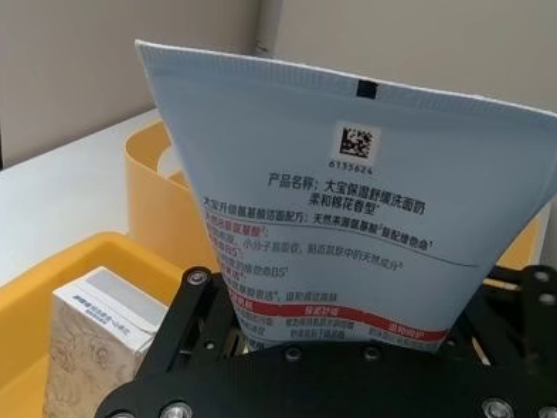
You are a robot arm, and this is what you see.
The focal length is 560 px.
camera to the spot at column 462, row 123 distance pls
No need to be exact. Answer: 0.09 meters
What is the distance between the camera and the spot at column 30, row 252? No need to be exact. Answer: 0.46 meters
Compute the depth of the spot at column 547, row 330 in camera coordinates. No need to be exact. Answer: 0.19 meters
